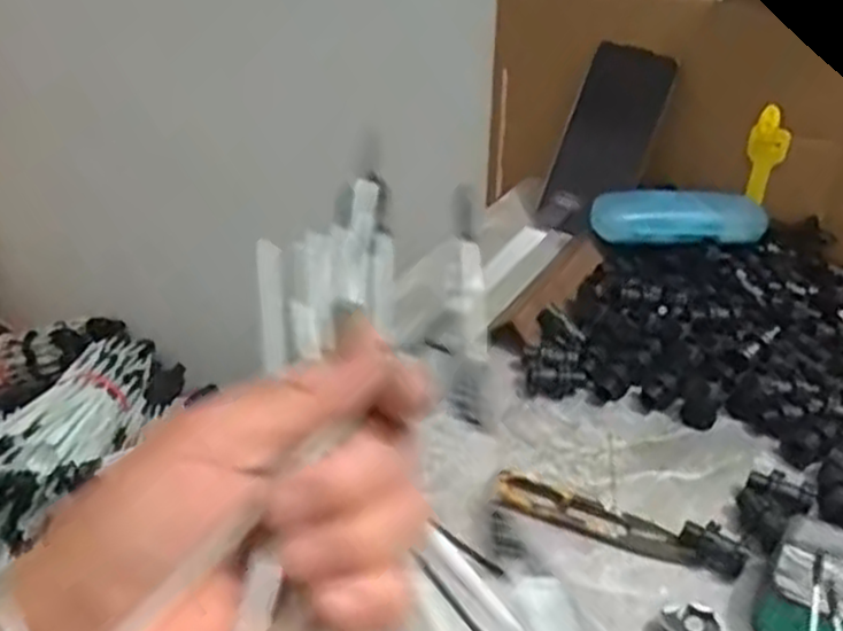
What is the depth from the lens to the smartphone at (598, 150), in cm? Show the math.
Opposite edges: (642, 48), (573, 235)
Real size parallel to the image plane ≈ 17.6 cm
Apparent size = sqrt((642 - 573)^2 + (235 - 48)^2) = 199 px
Focal length ≈ 890 px
Depth = focal length * real size / apparent size = 890 * 17.6 / 199 = 78.7 cm
